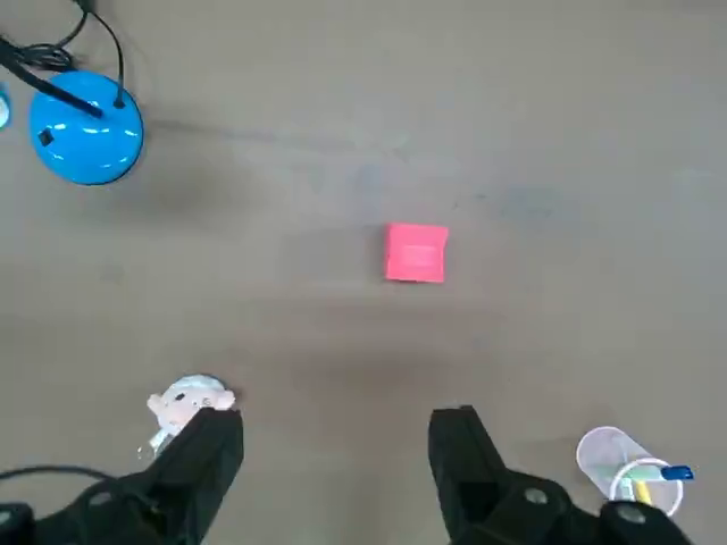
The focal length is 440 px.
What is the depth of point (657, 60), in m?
0.568
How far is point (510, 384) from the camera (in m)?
0.615
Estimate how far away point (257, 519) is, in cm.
62.4
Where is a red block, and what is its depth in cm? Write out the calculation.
Position in the image: (415, 246)
Edges: (387, 250), (444, 254)
Size in pixels = √((444 - 387)² + (254 - 250)²) = 57 px
Real size ≈ 6.1 cm
Depth = focal length × real size / size in pixels = 440 × 6.1 / 57 = 47.1 cm
